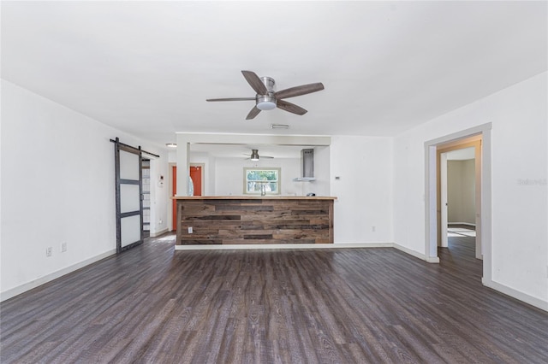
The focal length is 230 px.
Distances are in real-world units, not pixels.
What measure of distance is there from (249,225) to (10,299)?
3.39 metres

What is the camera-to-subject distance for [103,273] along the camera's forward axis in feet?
11.1

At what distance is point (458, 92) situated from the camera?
2.78 metres

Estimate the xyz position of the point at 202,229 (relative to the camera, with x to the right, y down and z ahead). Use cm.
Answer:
(-151, 100, 483)

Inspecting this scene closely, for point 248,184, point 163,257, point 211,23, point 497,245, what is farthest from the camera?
point 248,184

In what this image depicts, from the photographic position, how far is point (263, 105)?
2.40 metres

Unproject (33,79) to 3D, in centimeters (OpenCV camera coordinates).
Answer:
(-260, -111, 248)

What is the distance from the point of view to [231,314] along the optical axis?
2.25 meters

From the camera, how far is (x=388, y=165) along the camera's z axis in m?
5.13

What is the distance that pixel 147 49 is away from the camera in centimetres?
190

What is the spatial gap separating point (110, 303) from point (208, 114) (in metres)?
2.76

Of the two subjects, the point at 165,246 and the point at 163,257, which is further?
the point at 165,246

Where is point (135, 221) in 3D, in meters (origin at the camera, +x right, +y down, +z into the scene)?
(-3.06, 0.88, 5.07)

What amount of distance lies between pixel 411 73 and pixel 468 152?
6796 millimetres

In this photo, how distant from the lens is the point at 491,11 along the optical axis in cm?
150

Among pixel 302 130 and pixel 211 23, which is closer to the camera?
pixel 211 23

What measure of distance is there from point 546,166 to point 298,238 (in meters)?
3.70

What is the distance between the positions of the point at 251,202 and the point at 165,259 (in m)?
1.92

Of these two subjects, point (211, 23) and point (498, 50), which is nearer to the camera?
point (211, 23)

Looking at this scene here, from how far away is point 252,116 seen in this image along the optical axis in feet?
9.43

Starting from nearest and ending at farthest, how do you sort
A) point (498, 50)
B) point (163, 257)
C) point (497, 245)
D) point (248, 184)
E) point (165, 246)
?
point (498, 50) < point (497, 245) < point (163, 257) < point (165, 246) < point (248, 184)

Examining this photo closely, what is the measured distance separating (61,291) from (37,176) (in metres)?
1.46

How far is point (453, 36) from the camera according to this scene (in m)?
1.74
